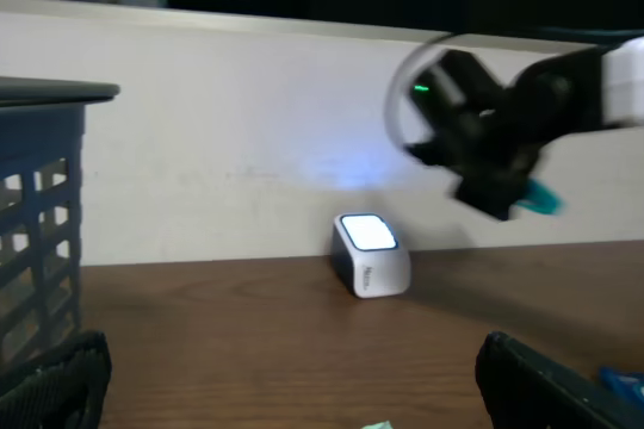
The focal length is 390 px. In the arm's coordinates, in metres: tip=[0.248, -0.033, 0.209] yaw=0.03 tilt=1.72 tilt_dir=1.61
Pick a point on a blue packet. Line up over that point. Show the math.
Blue packet: pixel (642, 387)
Where the gripper would land: below the picture
Gap right in the picture ≈ 0.341 m
Gap up in the picture ≈ 0.213 m
Picture right, in the arm's axes = (cos(yaw), sin(yaw)) = (cos(0.03), sin(0.03)) = (1.000, 0.030)
Picture up, in the arm's axes = (-sin(yaw), cos(yaw)) = (-0.030, 1.000)
Move = gap right × picture right + gap up × picture up = 0.341 × (1.000, 0.030) + 0.213 × (-0.030, 1.000) = (0.335, 0.223) m
Target = tip + move = (0.248, -0.033) + (0.335, 0.223) = (0.583, 0.190) m
Distance to move = √(0.335² + 0.223²) = 0.402 m
Already lined up (within 0.02 m)? 0.402 ≥ 0.02, so no
